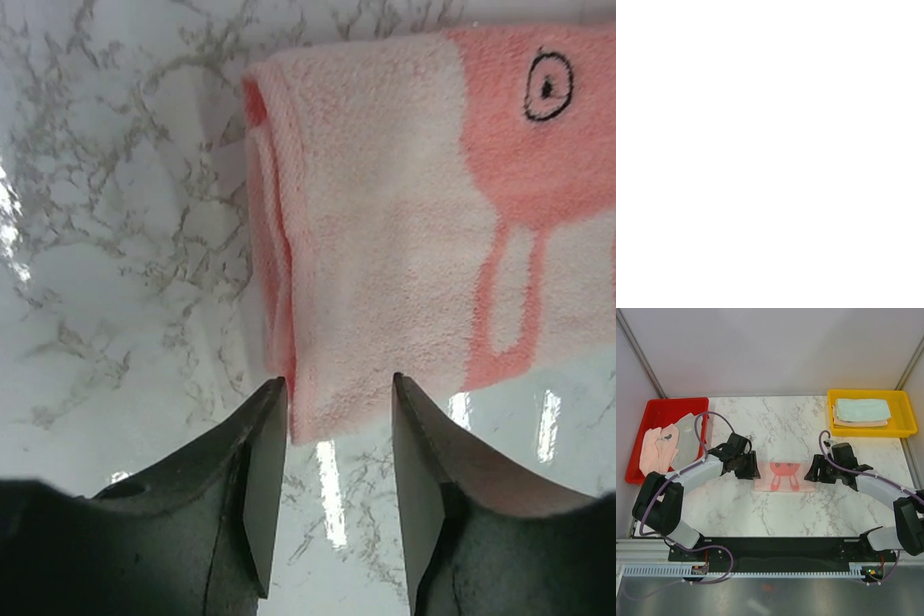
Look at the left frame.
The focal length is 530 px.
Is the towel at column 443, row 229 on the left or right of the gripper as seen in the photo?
I'd say right.
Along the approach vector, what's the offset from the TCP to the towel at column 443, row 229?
5.3 centimetres or so.
